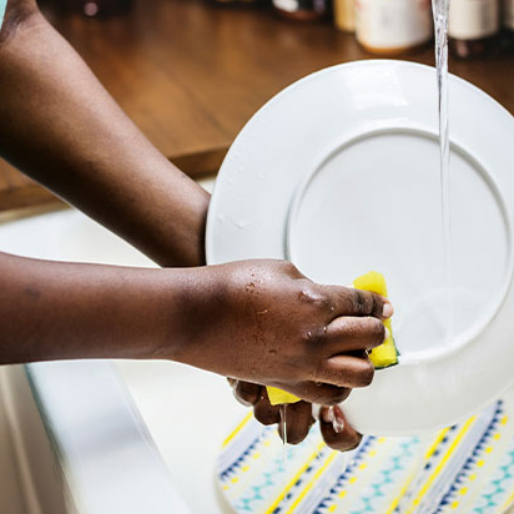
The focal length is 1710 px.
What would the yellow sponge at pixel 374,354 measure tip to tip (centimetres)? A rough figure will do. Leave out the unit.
10
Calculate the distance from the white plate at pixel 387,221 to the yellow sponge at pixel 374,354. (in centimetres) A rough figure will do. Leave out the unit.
13
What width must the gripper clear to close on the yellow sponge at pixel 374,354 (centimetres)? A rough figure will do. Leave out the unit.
6
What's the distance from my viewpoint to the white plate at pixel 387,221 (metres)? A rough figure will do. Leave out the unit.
1.21
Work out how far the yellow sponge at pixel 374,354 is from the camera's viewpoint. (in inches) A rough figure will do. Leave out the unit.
44
